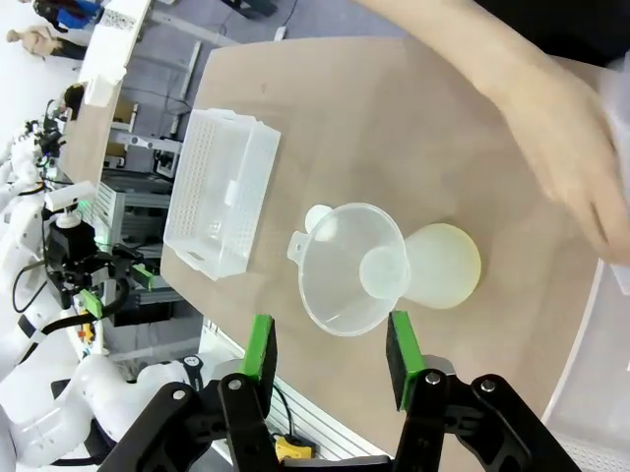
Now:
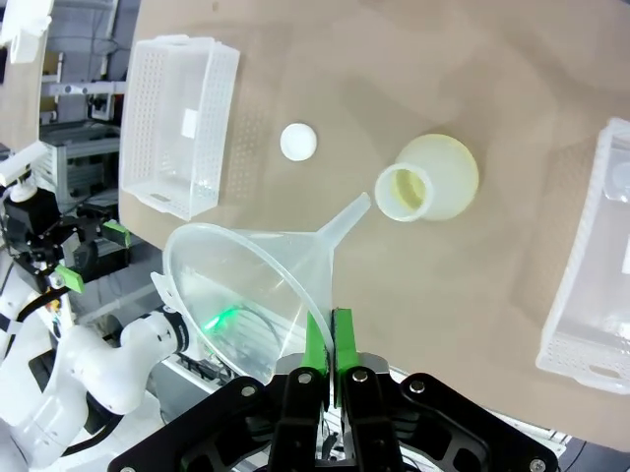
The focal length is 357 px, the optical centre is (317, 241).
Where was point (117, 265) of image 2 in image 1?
[159, 317]
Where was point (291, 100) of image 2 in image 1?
[320, 183]
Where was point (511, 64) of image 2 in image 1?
[521, 154]
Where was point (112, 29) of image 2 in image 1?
[186, 91]
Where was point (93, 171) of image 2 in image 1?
[150, 223]
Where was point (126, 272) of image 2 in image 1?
[167, 325]
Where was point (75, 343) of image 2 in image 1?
[92, 368]
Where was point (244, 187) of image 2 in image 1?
[270, 258]
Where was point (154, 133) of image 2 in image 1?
[200, 196]
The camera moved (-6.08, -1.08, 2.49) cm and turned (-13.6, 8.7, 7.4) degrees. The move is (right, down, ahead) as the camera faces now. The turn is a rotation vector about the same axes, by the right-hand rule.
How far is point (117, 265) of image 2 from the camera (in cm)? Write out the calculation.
Match in image 1: (159, 317)
Lens distortion: too large to triangulate
Depth: about 219.7 cm
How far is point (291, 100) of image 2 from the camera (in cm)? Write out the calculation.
Match in image 1: (320, 183)
Lens distortion: too large to triangulate
Depth: about 48.8 cm
